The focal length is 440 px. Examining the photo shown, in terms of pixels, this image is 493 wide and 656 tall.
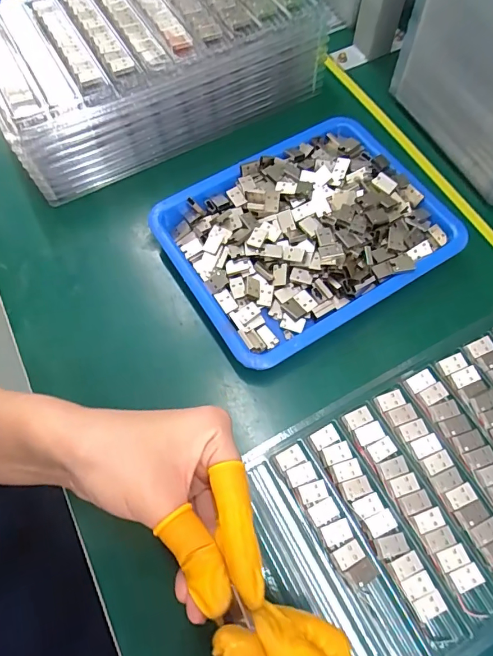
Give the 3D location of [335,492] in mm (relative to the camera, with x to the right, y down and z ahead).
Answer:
(59, 110, 290)

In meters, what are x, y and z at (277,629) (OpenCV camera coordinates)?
(0.013, 0.128, 0.184)

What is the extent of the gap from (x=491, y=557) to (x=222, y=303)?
0.25 m

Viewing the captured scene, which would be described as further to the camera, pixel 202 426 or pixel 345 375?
pixel 345 375

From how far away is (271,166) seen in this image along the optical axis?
0.38m

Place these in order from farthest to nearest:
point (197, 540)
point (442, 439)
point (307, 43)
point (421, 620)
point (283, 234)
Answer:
1. point (307, 43)
2. point (283, 234)
3. point (442, 439)
4. point (421, 620)
5. point (197, 540)

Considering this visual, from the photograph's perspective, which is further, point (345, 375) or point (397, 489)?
point (345, 375)

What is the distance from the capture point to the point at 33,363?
1.091 feet

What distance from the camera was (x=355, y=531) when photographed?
280 millimetres

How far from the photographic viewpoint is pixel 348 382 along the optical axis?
1.069 feet

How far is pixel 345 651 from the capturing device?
0.676 ft

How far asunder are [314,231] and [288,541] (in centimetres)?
22.7

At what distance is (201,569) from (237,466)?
4.6 cm

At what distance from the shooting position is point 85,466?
0.678 ft

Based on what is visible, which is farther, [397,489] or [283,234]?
[283,234]

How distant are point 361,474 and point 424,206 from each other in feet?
0.74

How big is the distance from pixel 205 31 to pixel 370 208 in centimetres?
21.5

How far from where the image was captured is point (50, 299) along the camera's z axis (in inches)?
14.24

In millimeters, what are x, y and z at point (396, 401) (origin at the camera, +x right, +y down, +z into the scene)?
(108, 53, 315)

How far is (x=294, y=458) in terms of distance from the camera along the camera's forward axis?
0.30 m

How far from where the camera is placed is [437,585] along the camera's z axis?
0.884 feet

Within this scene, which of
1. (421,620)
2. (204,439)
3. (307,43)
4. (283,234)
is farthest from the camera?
(307,43)

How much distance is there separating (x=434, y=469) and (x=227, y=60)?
1.205 ft
